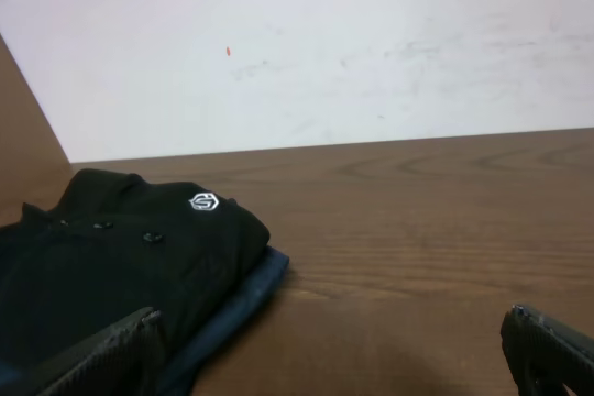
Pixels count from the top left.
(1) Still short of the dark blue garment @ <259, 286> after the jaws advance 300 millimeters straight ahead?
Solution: No.
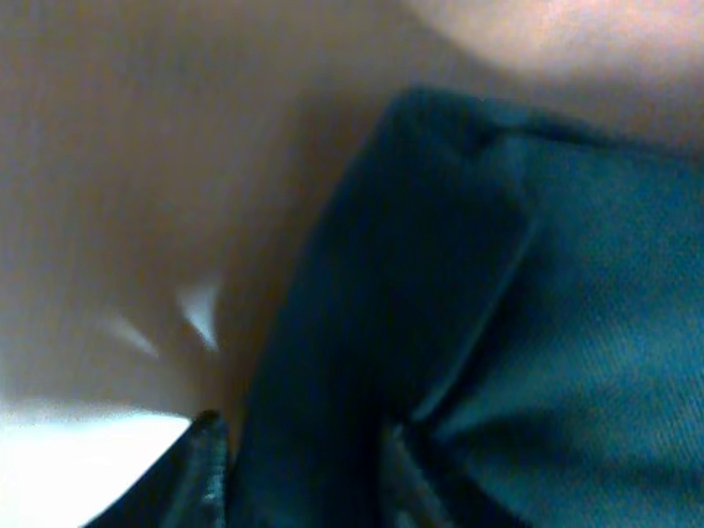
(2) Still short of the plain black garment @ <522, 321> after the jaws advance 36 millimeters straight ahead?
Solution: No.
